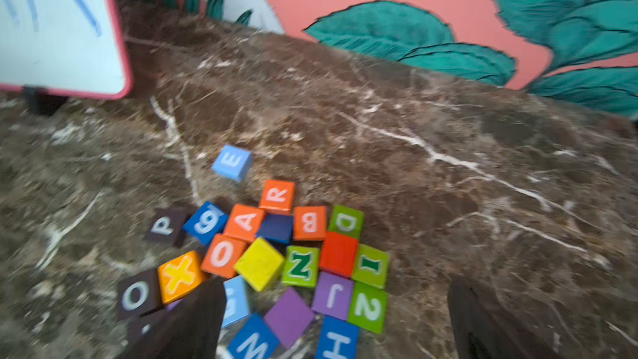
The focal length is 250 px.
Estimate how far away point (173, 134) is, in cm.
29.4
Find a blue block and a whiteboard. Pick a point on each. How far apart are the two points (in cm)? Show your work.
Blue block: pixel (234, 160), depth ≈ 26.7 cm
Whiteboard: pixel (54, 41), depth ≈ 26.5 cm
Difference across the image ≈ 22.9 cm
Depth difference = 26.7 − 26.5 = 0.2 cm
Straight-line distance = √(difference across the image² + depth difference²) = √(22.9² + 0.2²) = 22.9 cm
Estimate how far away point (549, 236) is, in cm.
26.6
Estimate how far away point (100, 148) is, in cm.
27.8
